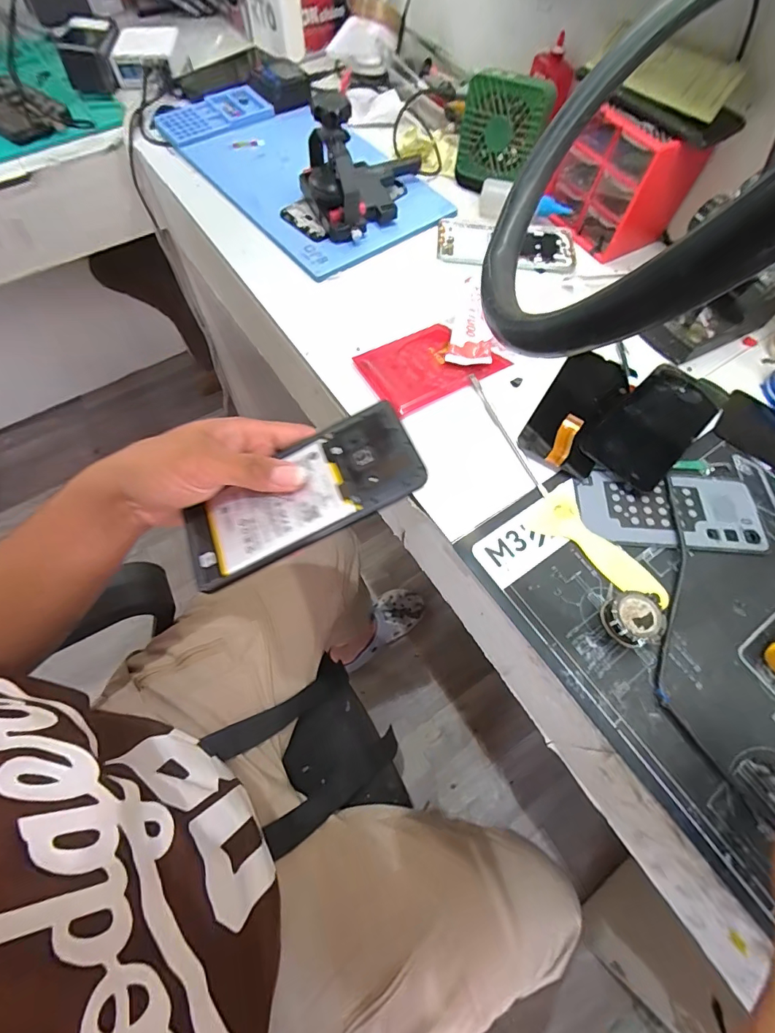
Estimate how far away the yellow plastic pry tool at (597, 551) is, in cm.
36.8
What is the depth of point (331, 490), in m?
0.288
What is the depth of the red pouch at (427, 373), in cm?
45.3
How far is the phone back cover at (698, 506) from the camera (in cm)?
38.5
